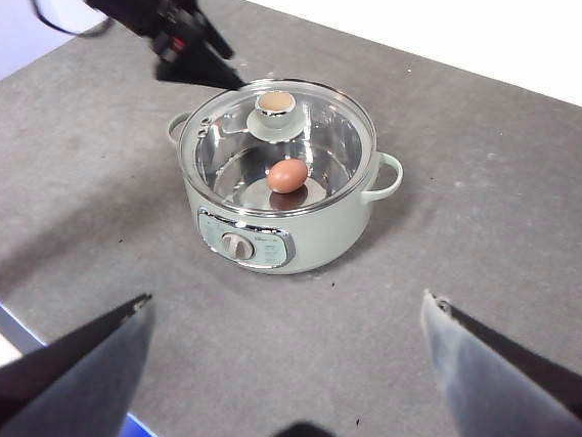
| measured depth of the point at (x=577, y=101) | 30.3 inches |
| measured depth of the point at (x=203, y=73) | 19.7 inches |
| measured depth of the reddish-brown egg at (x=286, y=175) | 23.4 inches |
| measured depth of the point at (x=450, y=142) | 28.7 inches |
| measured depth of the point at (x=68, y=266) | 24.3 inches |
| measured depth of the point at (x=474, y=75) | 32.8 inches |
